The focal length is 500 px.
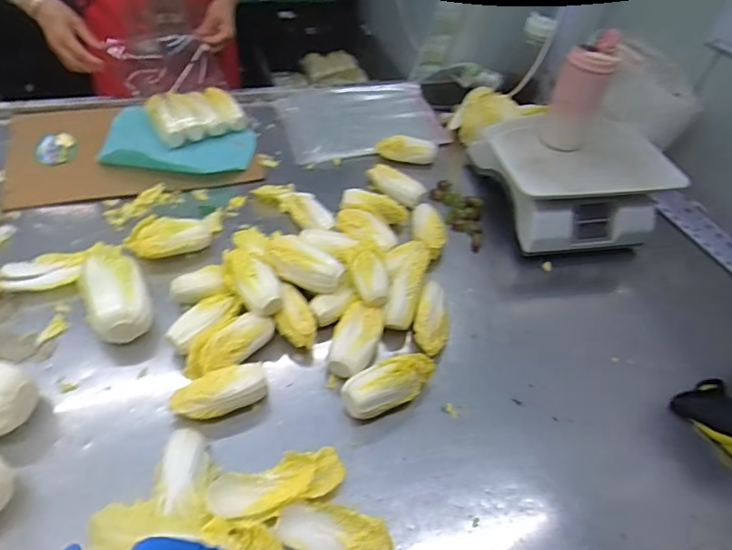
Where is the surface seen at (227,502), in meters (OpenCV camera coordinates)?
(-0.142, 0.233, 0.516)

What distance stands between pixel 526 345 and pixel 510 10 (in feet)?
2.71

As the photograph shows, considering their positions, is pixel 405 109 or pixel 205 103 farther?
pixel 405 109

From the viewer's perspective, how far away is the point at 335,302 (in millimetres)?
709

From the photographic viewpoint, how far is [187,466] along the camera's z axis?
531mm

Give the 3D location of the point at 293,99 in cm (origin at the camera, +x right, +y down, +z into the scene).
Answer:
(-16.6, -40.3, 115.4)

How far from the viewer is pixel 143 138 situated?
3.136 ft

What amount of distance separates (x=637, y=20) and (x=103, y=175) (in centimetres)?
114.8

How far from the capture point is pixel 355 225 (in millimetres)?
821

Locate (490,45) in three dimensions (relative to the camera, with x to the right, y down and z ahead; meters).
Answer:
(0.299, -0.547, 1.202)

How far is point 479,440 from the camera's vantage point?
24.82 inches

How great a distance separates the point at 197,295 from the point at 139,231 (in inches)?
6.11

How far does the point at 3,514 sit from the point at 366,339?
16.87 inches

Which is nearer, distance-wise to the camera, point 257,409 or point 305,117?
point 257,409

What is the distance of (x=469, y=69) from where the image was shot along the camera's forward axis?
47.77 inches

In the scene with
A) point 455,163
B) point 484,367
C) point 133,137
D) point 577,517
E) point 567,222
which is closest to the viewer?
point 577,517

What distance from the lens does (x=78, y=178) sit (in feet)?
2.92

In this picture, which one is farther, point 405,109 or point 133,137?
point 405,109

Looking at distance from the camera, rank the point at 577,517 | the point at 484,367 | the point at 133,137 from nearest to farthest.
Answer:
the point at 577,517
the point at 484,367
the point at 133,137

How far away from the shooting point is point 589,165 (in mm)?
858

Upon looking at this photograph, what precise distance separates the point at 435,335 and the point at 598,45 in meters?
0.53

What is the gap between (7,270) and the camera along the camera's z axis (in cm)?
71.5

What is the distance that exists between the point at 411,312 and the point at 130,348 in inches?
15.04
